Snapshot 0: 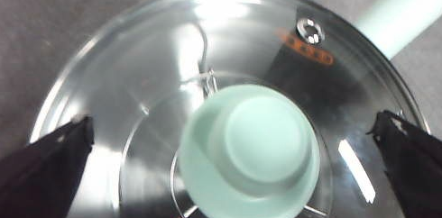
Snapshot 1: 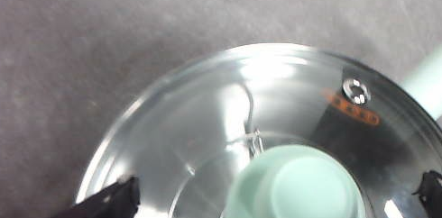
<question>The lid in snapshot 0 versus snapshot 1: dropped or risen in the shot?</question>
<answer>Risen.</answer>
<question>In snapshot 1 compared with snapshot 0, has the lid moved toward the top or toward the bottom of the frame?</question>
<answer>Toward the bottom.</answer>
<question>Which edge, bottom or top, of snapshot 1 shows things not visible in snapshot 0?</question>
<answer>Top.</answer>
